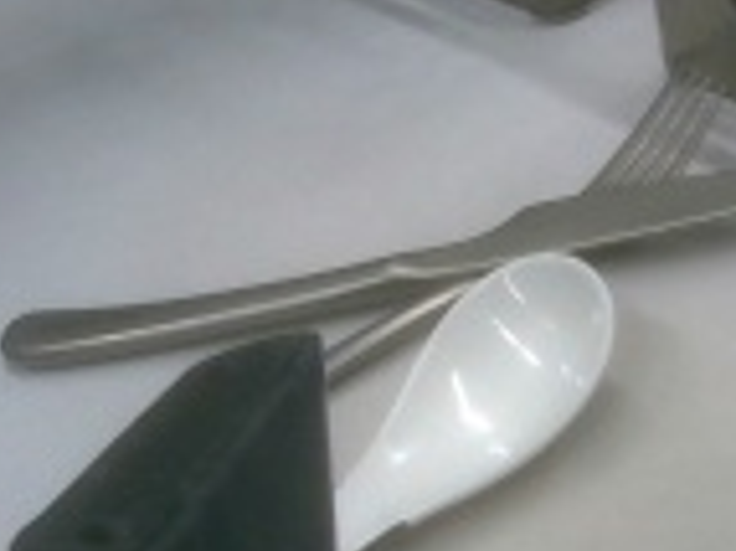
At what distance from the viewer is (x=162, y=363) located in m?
0.29

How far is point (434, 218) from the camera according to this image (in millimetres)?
302

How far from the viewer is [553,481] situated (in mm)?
225

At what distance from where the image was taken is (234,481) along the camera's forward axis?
0.263 feet

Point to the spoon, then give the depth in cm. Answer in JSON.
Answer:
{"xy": [486, 388], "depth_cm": 23.8}

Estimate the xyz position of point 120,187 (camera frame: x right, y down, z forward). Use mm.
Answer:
(-71, -26, 358)

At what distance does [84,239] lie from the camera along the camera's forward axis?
0.34 metres

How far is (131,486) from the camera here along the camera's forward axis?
0.256 ft

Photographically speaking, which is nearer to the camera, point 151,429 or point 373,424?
point 151,429

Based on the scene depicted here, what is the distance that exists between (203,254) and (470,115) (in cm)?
8.7

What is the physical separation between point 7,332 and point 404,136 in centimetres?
11.9

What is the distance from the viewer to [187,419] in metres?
0.09

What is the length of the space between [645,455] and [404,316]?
72mm

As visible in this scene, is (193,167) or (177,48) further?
(177,48)

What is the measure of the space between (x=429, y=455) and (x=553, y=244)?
0.209ft

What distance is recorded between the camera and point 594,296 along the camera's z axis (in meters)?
0.23

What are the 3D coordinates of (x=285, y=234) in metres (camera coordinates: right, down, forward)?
(-0.021, -0.011, 0.317)

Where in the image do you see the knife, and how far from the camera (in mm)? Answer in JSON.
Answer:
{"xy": [434, 265], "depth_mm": 276}

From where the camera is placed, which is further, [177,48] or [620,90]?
[177,48]
